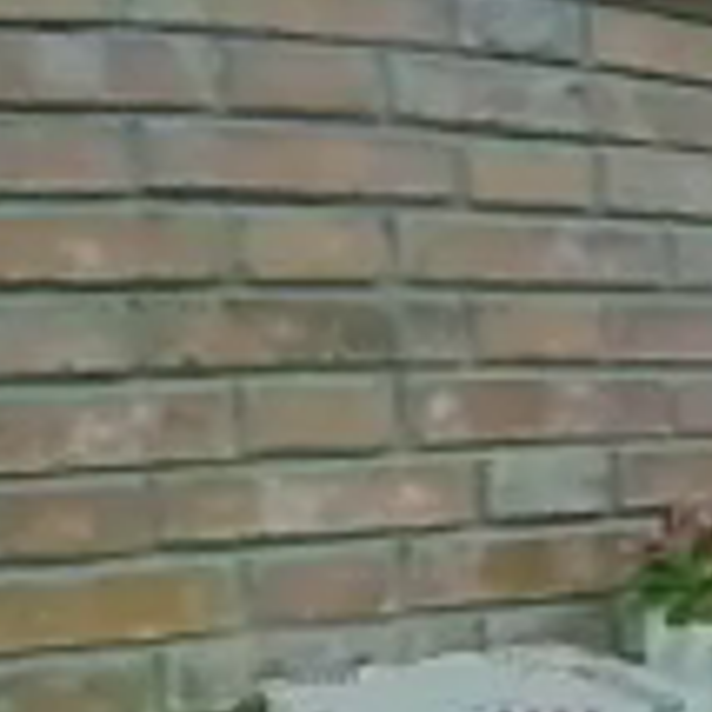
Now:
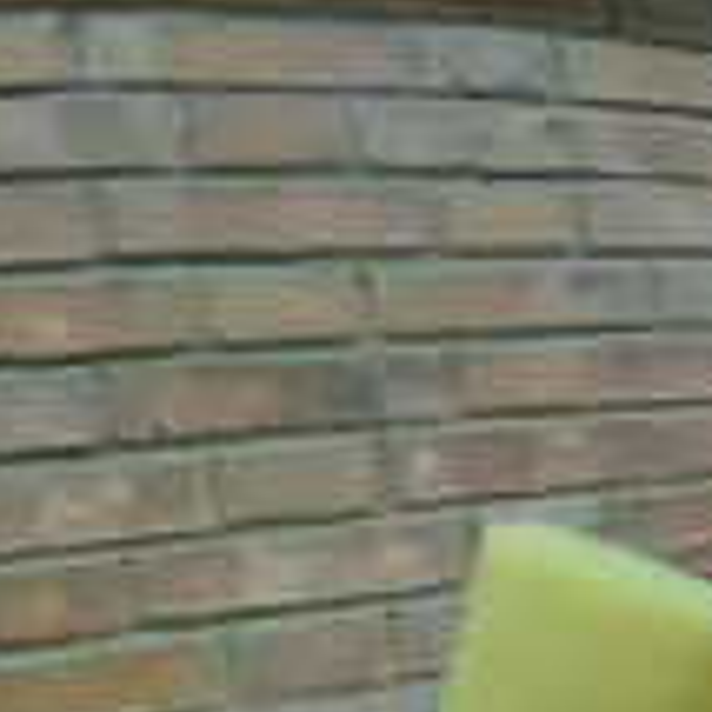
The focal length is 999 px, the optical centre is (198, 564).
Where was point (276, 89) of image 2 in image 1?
[312, 39]
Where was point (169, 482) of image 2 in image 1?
[194, 410]
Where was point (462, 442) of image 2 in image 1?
[477, 388]
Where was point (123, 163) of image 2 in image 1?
[164, 100]
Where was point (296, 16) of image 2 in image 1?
out of view
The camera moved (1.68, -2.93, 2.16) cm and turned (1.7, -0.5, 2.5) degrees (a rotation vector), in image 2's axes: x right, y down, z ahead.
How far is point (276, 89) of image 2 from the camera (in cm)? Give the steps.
In image 1: (312, 39)
Lens distortion: too large to triangulate
Depth by eye: about 63.1 cm
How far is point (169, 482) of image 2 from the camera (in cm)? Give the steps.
In image 1: (194, 410)
Lens distortion: small
Without the rotation = (194, 410) rotated by (-1.7, 0.5, -2.5) degrees = (197, 440)
Shift in y = 440 - 482 = -42 px
Pixels from centre = 440 - 564 = -124 px
Depth = (focal length * move down - pixels from centre * move ahead) / shift = (999 * (-2.93) - (-124) * 2.16) / (-42) = (-2927.07 - (-267.84)) / (-42) = -2659.23 / (-42) = 63.3 cm
